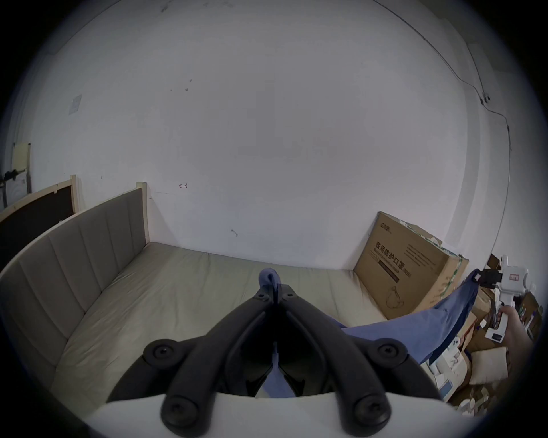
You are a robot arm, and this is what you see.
Which of the point at (255, 90) and the point at (176, 299) is at the greater distance from the camera? The point at (255, 90) is farther.
What's the depth of the point at (271, 222) in this frame? 92.8 centimeters or so.
What's the range from the camera to the point at (357, 183)? About 89.9 centimeters.
Along the viewing direction, how far away is the point at (210, 188)? Looks like 82.4 centimeters.
What's the range from the camera to the point at (254, 156)? Depth: 79.1 centimeters.
